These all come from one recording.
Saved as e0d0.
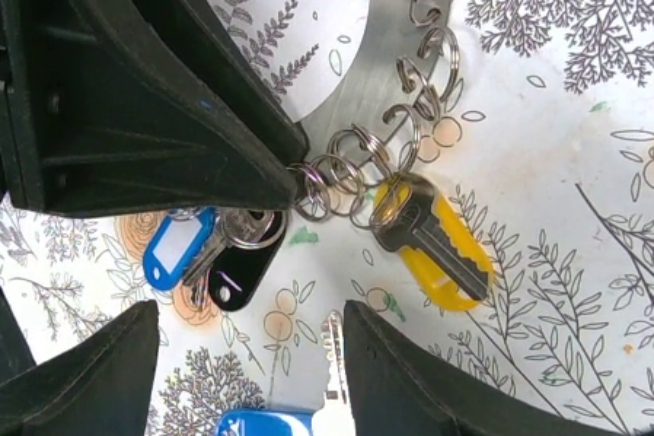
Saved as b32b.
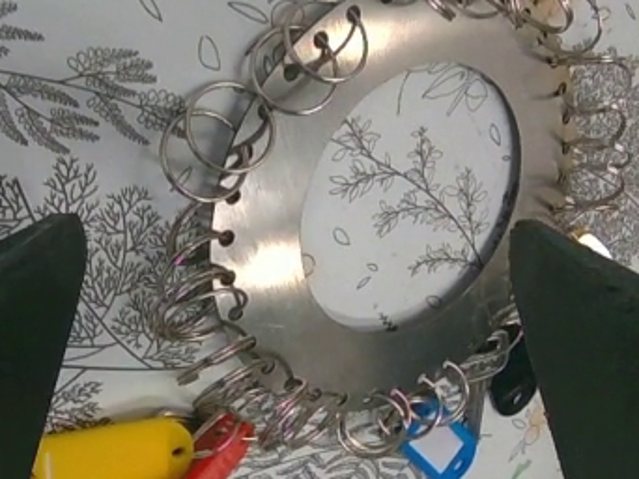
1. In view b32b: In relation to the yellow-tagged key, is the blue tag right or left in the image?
Right.
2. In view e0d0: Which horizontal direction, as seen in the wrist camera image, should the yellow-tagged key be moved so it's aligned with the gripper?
Left.
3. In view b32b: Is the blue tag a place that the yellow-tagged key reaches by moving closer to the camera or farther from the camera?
Farther.
